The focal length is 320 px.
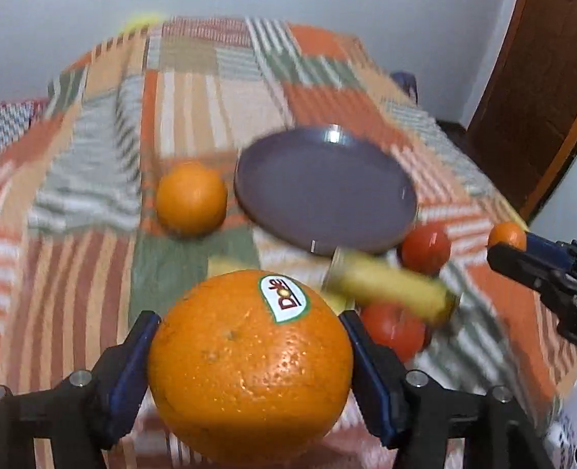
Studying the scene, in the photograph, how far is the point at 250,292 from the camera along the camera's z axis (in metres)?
0.09

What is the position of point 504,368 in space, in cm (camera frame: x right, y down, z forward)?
(18.3, 10.8, 19.8)

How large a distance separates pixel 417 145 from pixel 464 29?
5.839ft

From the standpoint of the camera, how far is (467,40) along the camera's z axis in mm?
1508

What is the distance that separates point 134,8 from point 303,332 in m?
1.38

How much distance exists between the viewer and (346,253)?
238mm

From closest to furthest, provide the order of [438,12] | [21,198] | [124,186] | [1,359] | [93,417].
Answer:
[93,417] < [1,359] < [21,198] < [124,186] < [438,12]

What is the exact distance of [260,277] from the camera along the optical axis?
0.10m

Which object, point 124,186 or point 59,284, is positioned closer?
point 59,284

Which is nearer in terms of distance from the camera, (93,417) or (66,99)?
(93,417)

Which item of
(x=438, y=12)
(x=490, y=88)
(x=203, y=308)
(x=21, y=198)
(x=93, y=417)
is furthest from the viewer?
(x=490, y=88)

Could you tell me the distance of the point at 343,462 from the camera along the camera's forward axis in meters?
0.15

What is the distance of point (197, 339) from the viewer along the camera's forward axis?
0.262 feet

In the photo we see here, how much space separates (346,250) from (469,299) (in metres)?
0.13

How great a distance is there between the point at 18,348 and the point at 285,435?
0.735 feet

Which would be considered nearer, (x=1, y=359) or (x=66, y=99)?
(x=1, y=359)

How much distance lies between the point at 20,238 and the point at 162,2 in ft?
3.98

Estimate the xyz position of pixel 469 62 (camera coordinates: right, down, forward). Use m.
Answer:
(1.273, -1.152, 1.652)

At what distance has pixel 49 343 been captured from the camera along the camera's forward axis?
0.17 m

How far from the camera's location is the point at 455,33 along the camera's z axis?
1448mm

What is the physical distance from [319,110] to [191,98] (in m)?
0.19

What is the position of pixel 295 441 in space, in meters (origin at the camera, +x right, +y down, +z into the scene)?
(0.004, 0.059, 0.076)

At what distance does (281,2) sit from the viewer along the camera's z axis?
1.11 meters
